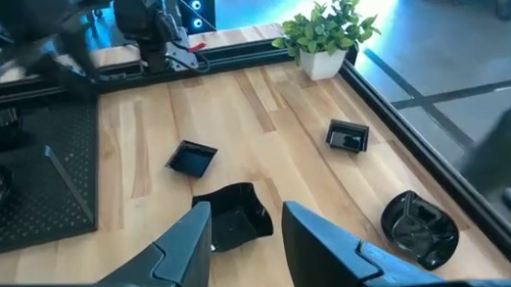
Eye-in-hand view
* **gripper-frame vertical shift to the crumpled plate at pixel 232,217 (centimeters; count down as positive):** 16.3
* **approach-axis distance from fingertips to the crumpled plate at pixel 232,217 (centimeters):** 28.2
